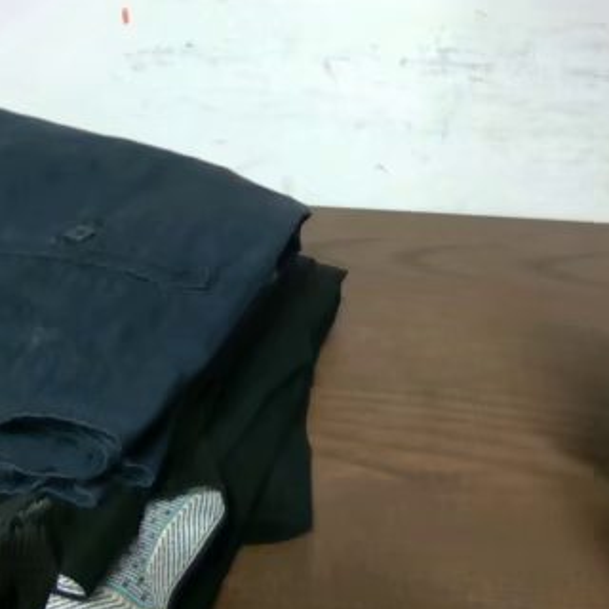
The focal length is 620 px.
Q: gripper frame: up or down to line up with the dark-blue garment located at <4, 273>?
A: Down
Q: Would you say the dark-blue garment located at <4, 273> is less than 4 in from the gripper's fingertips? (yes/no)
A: No
